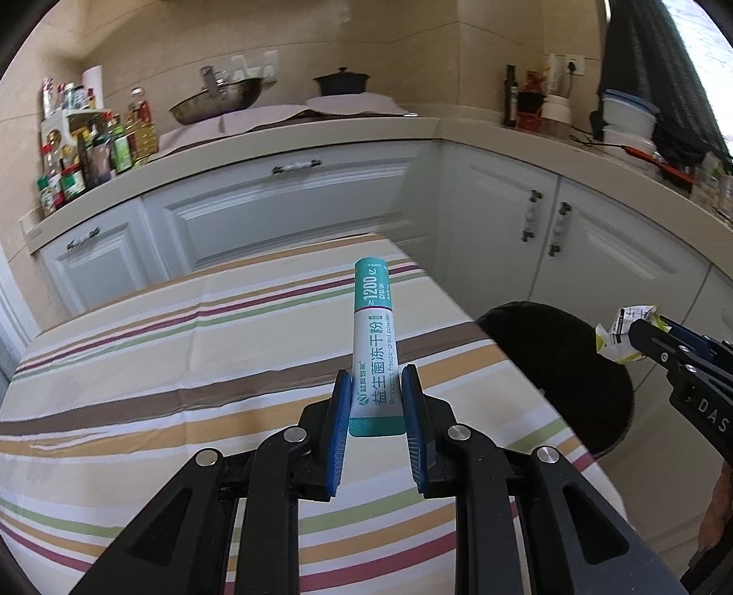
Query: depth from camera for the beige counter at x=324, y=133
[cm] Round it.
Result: ~61 centimeters
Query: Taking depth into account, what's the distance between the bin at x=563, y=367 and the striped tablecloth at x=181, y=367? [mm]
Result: ~556 millimeters
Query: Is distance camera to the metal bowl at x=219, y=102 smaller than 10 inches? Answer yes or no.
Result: no
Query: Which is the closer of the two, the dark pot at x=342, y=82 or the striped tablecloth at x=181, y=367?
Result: the striped tablecloth
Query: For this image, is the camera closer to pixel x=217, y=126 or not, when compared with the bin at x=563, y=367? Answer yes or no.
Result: no
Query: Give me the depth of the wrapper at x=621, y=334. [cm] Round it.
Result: ~14 centimeters
